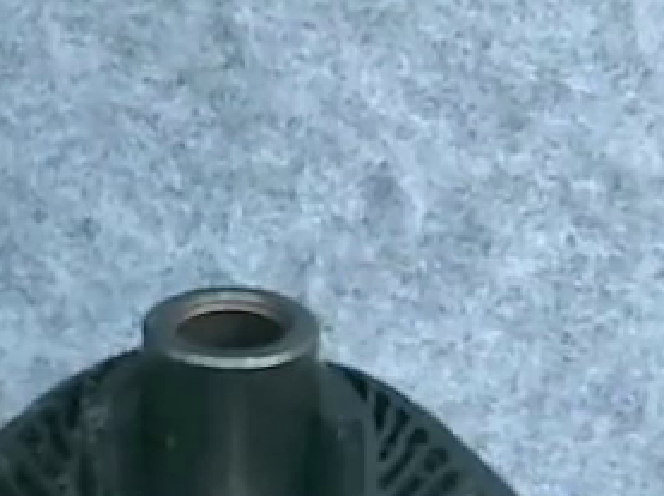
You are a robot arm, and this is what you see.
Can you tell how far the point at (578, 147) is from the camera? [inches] The point at (578, 147) lies at roughly 5.8 in from the camera.
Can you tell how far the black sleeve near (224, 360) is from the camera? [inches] The black sleeve near (224, 360) lies at roughly 4.2 in from the camera.
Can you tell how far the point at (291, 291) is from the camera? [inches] The point at (291, 291) lies at roughly 5.8 in from the camera.
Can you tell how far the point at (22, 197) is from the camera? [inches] The point at (22, 197) lies at roughly 5.8 in from the camera.
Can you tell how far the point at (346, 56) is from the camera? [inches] The point at (346, 56) lies at roughly 5.8 in from the camera.
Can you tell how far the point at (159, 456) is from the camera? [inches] The point at (159, 456) lies at roughly 4.5 in from the camera.
